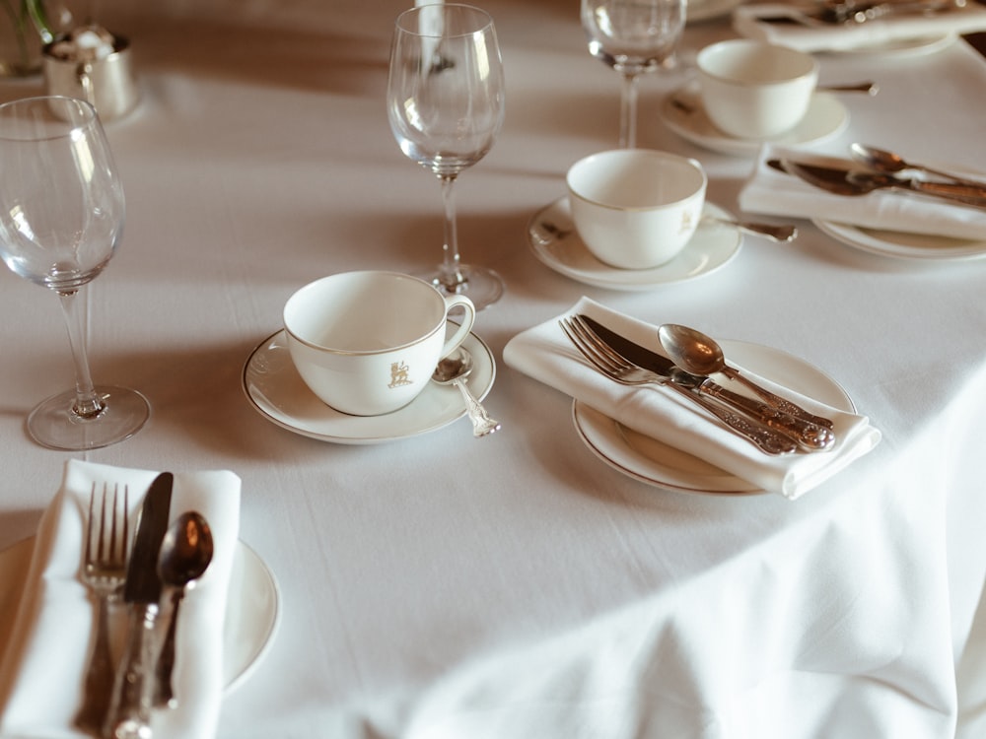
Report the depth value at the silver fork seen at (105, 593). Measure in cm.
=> The silver fork seen at (105, 593) sits about 81.7 centimeters away.
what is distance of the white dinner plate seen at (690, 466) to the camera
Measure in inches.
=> Roughly 36.2 inches.
